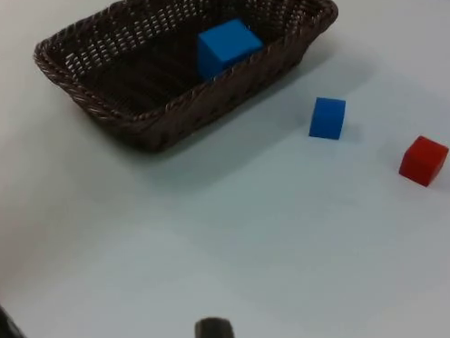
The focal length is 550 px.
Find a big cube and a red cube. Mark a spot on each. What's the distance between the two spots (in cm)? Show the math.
Big cube: at (228, 46), depth ≈ 56.3 cm
Red cube: at (425, 161), depth ≈ 49.6 cm
Difference across the image ≈ 20.6 cm
Depth difference = 56.3 − 49.6 = 6.7 cm
Total distance = √(difference across the image² + depth difference²) = √(20.6² + 6.7²) = 21.7 cm
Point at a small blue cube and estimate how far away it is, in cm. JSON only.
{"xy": [326, 118], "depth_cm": 54.4}
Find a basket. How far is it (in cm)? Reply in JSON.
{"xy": [112, 110], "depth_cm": 50.1}
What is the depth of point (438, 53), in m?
0.64
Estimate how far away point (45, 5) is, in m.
0.76
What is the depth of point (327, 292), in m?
0.44
